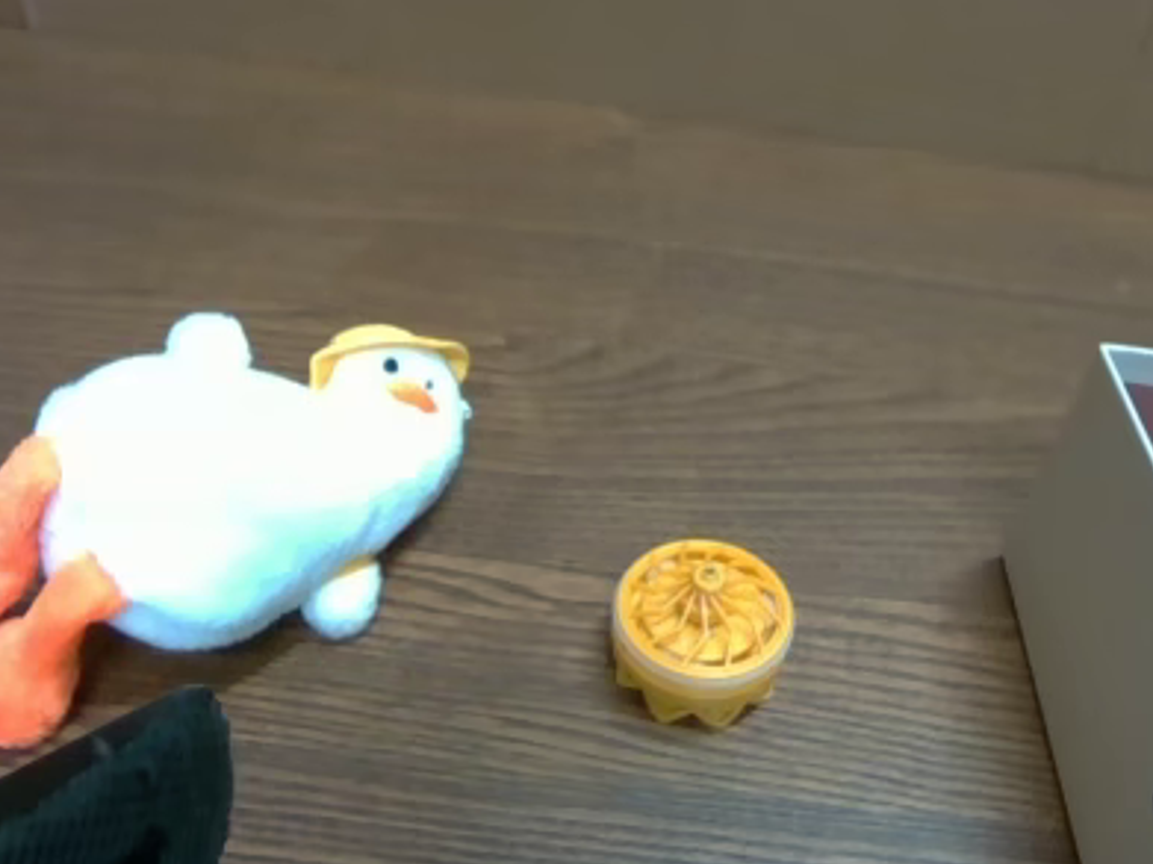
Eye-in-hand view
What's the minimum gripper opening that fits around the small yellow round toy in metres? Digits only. 0.05
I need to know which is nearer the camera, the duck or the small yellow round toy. duck
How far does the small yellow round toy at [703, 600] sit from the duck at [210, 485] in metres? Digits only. 0.13
